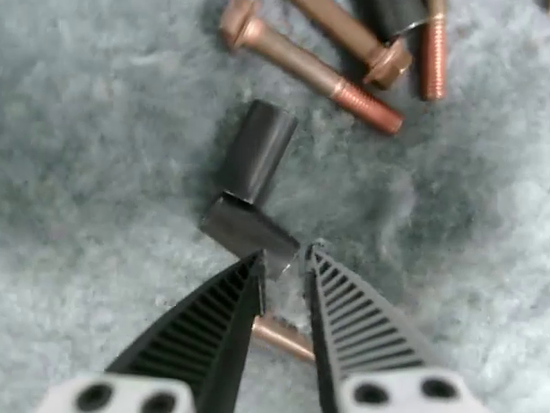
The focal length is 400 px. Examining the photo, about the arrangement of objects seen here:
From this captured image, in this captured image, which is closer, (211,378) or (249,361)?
(211,378)

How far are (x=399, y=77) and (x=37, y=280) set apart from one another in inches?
5.92

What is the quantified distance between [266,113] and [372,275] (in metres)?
0.074

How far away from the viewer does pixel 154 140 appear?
14.4 centimetres

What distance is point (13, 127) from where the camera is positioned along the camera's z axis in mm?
138

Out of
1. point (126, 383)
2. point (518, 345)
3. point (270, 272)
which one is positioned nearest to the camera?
point (126, 383)

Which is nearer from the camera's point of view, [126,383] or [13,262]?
[126,383]

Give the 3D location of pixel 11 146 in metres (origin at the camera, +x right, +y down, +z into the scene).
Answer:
(-0.090, -0.020, 0.139)

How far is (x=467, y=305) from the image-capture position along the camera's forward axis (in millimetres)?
163

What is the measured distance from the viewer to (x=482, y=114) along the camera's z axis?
155 mm

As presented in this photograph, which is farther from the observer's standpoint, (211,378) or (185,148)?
(185,148)

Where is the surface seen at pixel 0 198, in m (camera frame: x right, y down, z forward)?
(-0.095, -0.003, 0.140)

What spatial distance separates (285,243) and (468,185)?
0.252ft

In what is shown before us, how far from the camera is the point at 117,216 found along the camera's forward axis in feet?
0.476

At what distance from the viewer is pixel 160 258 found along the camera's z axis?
148mm

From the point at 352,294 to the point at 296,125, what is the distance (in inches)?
2.47

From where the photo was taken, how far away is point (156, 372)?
84 millimetres

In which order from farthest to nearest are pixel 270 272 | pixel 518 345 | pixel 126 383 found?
1. pixel 518 345
2. pixel 270 272
3. pixel 126 383

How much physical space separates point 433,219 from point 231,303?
0.297ft

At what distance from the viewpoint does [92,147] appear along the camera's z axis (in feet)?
0.465

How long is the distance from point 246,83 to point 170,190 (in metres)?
0.047

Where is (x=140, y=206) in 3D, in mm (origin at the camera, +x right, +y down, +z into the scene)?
(-48, 0, 146)

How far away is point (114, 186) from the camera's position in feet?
0.472
